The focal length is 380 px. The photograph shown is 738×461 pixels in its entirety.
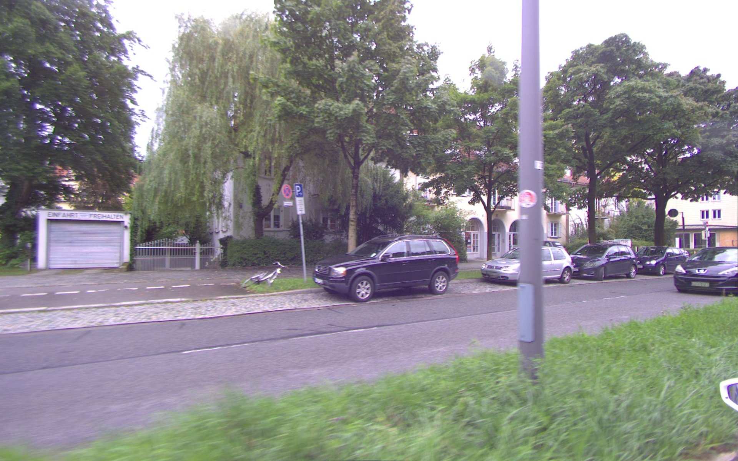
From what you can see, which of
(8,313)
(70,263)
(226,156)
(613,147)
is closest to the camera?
(8,313)

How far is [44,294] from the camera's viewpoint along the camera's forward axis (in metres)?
9.68

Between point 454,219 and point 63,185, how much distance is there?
23218 millimetres

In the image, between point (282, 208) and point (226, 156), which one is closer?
point (226, 156)

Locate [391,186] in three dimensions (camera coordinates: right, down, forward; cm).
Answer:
(112, -256, 2166)

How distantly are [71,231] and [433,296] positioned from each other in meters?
17.8

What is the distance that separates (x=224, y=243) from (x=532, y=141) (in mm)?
20870

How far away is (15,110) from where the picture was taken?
15.6 meters

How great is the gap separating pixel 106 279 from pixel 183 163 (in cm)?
508

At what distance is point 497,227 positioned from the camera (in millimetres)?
33418

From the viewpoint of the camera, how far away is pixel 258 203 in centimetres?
1939

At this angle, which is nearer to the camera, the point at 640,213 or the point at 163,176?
the point at 163,176

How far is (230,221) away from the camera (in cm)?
2175

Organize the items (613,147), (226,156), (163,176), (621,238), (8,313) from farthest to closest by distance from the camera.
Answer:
(621,238), (613,147), (226,156), (163,176), (8,313)

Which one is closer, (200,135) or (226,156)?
(200,135)

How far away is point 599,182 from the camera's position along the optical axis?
1065 inches

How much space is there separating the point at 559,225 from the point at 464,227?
1213cm

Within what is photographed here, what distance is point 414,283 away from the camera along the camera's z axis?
44.0 feet

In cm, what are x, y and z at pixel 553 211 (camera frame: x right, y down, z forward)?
(1762, -201, 3675)

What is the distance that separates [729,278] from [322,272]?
12271 mm

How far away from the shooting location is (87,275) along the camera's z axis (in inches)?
522

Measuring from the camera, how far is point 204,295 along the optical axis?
33.0 ft

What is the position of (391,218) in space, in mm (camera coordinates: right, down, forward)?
(1135, -830, 22379)
